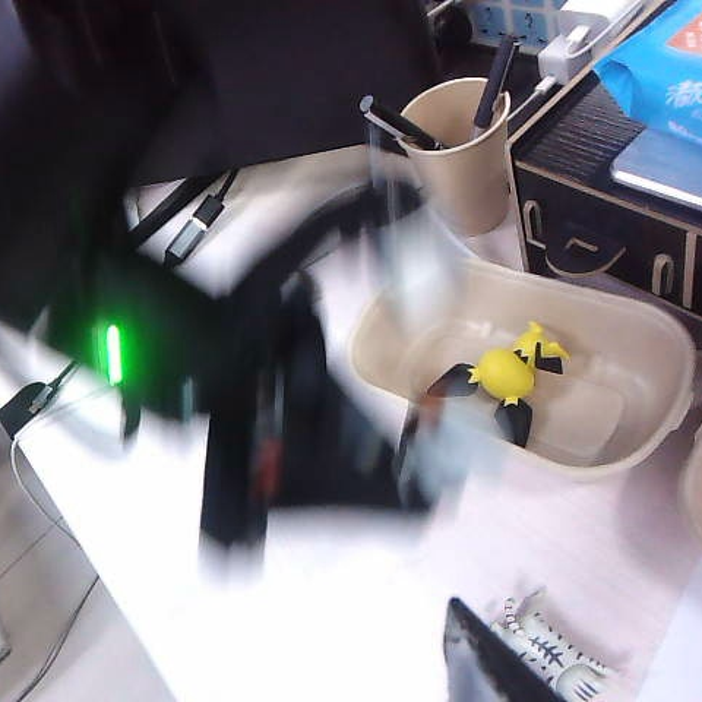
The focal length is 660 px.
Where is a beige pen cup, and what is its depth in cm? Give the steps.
Pixel: (464, 176)
Opposite edges: (454, 230), (456, 81)
Apparent size = √((456 - 454)² + (230 - 81)²) = 149 px
Actual size ≈ 10.4 cm
Distance from the camera = focal length × actual size / apparent size = 660 × 10.4 / 149 = 46.1 cm
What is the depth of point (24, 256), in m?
0.187
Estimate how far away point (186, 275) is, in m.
0.212
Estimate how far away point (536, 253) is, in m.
0.421
